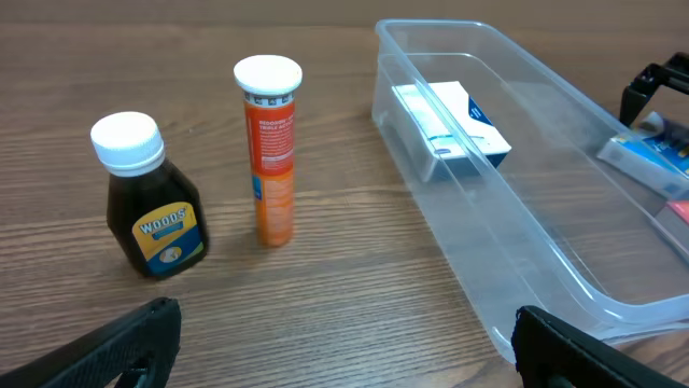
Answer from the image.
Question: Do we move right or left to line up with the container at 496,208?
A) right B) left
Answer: A

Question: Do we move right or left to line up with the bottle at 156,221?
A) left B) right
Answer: A

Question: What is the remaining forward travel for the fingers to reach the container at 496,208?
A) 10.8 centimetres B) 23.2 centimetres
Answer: A

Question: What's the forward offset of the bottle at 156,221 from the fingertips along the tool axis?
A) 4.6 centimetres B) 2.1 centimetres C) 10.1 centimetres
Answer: C

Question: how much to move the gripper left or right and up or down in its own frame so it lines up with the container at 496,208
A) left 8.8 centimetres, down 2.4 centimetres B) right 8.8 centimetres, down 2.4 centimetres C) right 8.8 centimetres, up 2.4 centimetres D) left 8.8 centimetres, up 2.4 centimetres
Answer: B

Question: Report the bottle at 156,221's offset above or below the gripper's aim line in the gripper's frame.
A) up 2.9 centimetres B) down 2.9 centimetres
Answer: B

